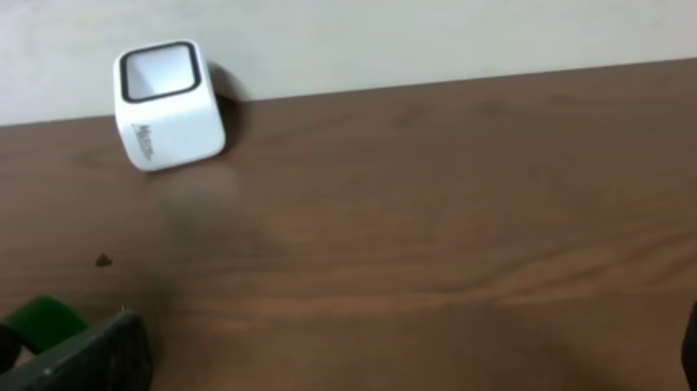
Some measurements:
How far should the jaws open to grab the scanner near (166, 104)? 8.5 cm
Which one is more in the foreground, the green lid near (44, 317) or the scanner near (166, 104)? the green lid
